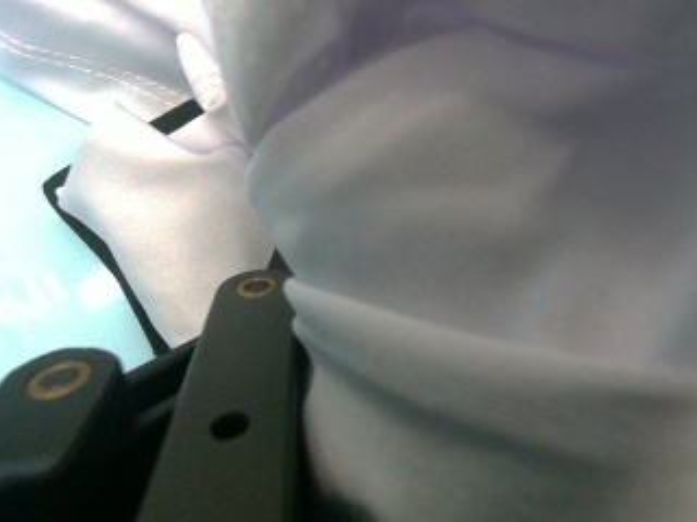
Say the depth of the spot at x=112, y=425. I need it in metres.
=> 0.062 metres.
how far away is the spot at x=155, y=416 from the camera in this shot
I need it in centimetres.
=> 6.9 centimetres.
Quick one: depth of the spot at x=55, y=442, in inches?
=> 2.1 inches.
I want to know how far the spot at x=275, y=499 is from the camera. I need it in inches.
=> 1.9 inches.
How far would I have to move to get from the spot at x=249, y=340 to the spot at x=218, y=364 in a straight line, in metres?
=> 0.006 metres.
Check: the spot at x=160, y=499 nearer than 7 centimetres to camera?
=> Yes.
